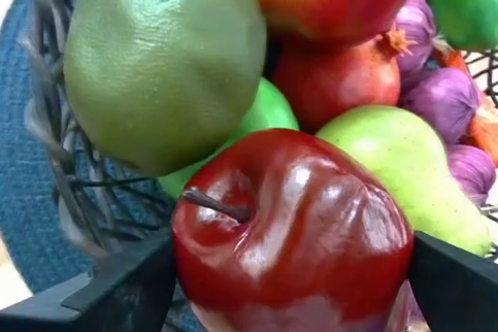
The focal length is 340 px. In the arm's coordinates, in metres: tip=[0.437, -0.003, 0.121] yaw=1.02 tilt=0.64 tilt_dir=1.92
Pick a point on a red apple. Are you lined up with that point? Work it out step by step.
Red apple: at (292, 247)
Where the gripper would land if lowered straight down: (298, 246)
Error right in the image ~ -0.014 m
Error up in the image ~ 0.001 m
Image right, in the arm's axes = (cos(yaw), sin(yaw)) = (cos(1.02), sin(1.02)) = (0.523, 0.852)
Image up, in the arm's axes = (-sin(yaw), cos(yaw)) = (-0.852, 0.523)
Move = error right * image right + error up * image up = -0.014 * (0.523, 0.852) + 0.001 * (-0.852, 0.523) = (-0.008, -0.011) m
Goal = tip + move = (0.437, -0.003) + (-0.008, -0.011) = (0.429, -0.014) m
Distance to move = sqrt((-0.008)**2 + (-0.011)**2) = 0.014 m
Lined up (within 0.02 m)? 0.014 < 0.02, so yes
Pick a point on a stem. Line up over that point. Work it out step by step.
Stem: at (212, 203)
Where the gripper would land if lowered straight down: (298, 246)
Error right in the image ~ -0.030 m
Error up in the image ~ 0.012 m
Image right, in the arm's axes = (cos(yaw), sin(yaw)) = (cos(1.02), sin(1.02)) = (0.523, 0.852)
Image up, in the arm's axes = (-sin(yaw), cos(yaw)) = (-0.852, 0.523)
Move = error right * image right + error up * image up = -0.030 * (0.523, 0.852) + 0.012 * (-0.852, 0.523) = (-0.026, -0.019) m
Goal = tip + move = (0.437, -0.003) + (-0.026, -0.019) = (0.411, -0.022) m
Distance to move = sqrt((-0.026)**2 + (-0.019)**2) = 0.032 m
Lined up already (within 0.02 m)? 0.032 >= 0.02, so no
